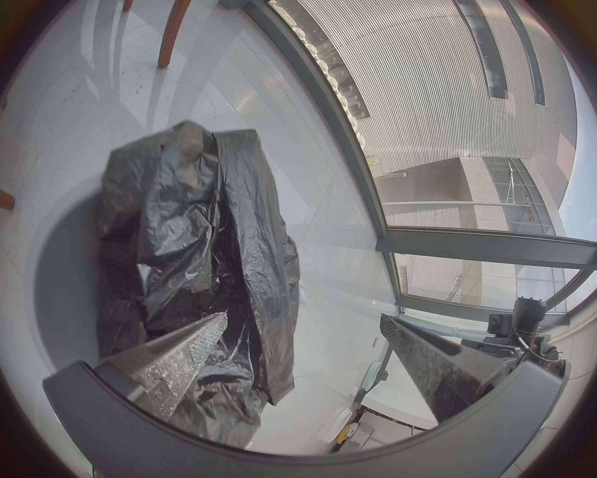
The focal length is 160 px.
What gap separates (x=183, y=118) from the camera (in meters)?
0.236

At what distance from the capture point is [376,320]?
1.310m

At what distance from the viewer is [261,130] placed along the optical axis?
1.216ft

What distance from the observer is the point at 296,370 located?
54.9 centimetres

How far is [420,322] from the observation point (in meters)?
2.143

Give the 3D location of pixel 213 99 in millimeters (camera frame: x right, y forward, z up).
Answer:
(-192, 269, 318)

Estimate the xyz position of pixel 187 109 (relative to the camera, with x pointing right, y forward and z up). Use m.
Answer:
(-0.229, 0.235, 0.269)

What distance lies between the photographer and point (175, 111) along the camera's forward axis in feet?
0.719

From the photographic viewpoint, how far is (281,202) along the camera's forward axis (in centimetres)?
44.5

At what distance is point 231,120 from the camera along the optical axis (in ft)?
1.017

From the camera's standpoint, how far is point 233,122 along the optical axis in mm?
314
